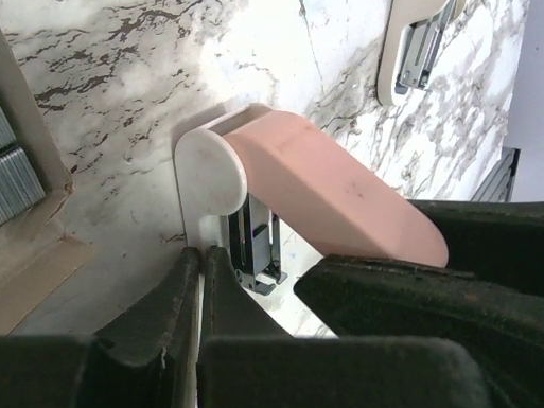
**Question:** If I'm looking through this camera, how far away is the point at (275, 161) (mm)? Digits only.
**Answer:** 116

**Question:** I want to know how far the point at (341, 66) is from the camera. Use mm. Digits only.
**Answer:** 201

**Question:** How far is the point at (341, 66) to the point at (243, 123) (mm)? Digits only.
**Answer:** 84

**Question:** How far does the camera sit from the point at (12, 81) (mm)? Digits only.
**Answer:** 82

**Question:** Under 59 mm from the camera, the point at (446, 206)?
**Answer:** no

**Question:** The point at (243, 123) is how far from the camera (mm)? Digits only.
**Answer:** 136

